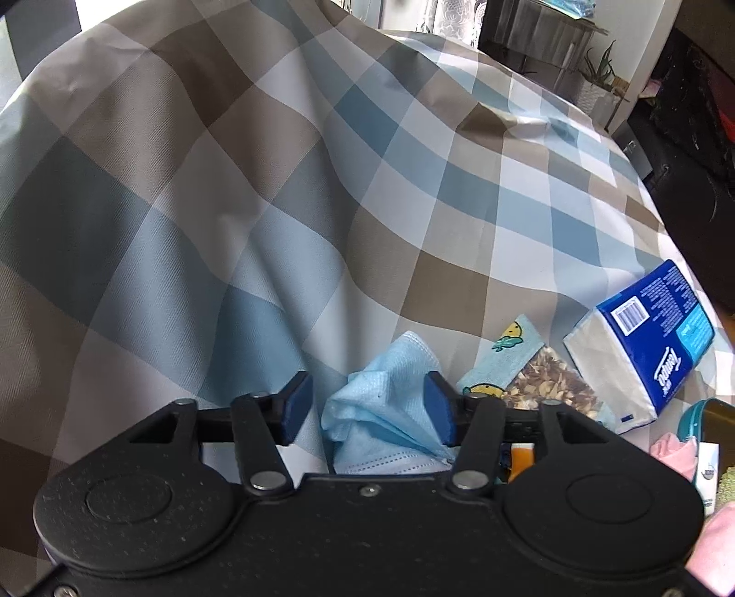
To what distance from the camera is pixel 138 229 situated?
125 millimetres

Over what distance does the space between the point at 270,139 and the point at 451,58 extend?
1.423 feet

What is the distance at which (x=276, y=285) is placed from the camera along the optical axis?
188 millimetres

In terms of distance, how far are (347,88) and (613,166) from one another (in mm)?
430

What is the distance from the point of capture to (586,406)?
18.8cm

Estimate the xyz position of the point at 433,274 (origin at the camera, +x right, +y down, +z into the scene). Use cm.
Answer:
(5.1, -1.9, 27.1)

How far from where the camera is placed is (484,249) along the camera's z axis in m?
0.291

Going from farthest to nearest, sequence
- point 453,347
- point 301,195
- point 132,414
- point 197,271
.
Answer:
1. point 453,347
2. point 301,195
3. point 197,271
4. point 132,414

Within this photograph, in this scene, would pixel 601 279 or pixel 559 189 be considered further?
pixel 559 189

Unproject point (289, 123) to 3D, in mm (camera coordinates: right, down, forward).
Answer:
(-53, -115, 199)

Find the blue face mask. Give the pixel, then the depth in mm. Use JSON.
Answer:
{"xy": [391, 404], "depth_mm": 159}

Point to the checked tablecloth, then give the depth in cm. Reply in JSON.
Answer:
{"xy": [275, 207], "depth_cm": 19.6}

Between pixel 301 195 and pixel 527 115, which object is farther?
pixel 527 115

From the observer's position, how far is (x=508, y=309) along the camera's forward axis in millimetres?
262

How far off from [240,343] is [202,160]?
9.9 cm

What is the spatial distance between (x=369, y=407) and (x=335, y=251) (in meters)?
0.098

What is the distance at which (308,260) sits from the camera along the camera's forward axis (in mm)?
200

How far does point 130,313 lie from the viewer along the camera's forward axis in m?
0.125

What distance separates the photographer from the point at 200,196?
0.154 metres
